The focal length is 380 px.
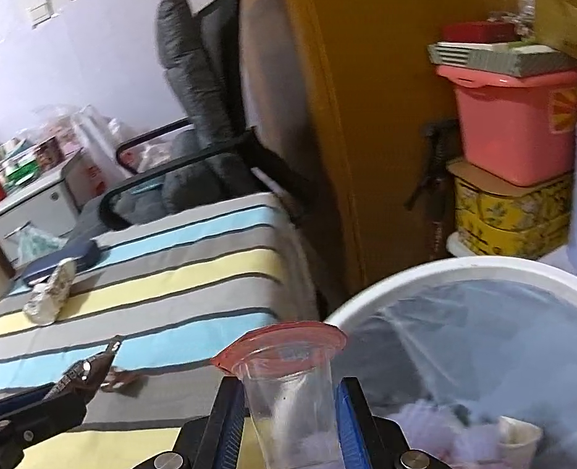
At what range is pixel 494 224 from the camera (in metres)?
0.637

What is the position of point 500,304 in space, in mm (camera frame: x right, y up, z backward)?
(165, -49, -259)

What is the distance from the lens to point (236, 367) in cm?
11.5

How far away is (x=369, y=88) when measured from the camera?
0.643 m

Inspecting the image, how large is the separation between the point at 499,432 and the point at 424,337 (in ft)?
0.344

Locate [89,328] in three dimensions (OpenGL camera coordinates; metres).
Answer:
(-0.210, -0.092, -0.352)

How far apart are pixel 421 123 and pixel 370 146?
11.7cm

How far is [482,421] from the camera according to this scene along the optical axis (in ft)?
0.932

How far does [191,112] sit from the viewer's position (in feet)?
2.003

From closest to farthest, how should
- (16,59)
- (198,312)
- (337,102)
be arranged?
(198,312), (337,102), (16,59)

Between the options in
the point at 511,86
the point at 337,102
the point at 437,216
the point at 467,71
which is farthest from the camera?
the point at 437,216

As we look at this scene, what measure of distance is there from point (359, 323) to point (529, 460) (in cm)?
17.4

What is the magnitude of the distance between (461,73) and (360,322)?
50.5cm

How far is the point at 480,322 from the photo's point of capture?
0.274 meters

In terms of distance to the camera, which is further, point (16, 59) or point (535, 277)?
point (16, 59)

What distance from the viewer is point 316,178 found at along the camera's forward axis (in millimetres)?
814

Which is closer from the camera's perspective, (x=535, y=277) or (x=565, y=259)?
(x=535, y=277)

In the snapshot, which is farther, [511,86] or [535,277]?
[511,86]

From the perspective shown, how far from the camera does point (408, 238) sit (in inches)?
31.89

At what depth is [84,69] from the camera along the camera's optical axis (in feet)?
3.748

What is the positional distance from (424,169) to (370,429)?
2.397ft

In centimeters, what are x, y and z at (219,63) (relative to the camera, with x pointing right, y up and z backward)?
(-11.3, 28.9, -58.6)

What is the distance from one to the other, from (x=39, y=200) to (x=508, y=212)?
1078 mm
